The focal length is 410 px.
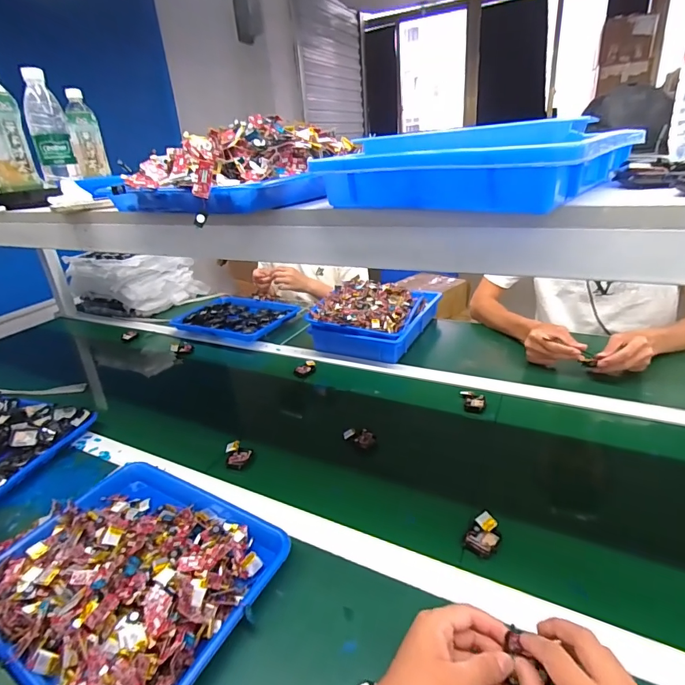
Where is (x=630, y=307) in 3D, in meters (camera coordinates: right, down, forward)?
(0.672, -0.087, 0.962)

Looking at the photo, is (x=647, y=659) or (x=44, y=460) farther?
(x=44, y=460)

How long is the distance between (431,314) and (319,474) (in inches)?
21.86

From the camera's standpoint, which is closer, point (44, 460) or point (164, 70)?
point (44, 460)

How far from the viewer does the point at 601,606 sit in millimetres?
459

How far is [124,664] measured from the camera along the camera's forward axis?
0.405 m

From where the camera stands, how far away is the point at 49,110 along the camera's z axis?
0.705 m

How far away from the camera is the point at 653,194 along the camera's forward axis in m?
0.303

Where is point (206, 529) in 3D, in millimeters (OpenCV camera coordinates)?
(-175, 237, 544)

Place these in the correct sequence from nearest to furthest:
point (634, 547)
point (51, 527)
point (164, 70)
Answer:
point (51, 527), point (634, 547), point (164, 70)

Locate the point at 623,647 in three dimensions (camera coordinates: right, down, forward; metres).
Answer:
(0.315, 0.339, 0.484)

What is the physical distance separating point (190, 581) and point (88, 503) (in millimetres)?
249

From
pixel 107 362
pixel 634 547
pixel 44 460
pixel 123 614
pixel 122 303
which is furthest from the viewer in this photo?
pixel 107 362

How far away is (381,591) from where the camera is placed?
1.554 ft

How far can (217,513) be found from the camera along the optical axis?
57.9 cm

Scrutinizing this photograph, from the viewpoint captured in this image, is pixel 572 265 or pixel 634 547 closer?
pixel 572 265

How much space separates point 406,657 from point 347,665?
0.091m

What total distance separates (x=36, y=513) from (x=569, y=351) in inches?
37.31

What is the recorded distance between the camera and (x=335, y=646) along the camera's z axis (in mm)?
439

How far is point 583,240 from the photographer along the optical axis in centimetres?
31.7

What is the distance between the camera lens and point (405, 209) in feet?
1.093

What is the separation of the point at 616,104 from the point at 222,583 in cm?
95.6

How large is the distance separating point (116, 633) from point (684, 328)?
1090 millimetres
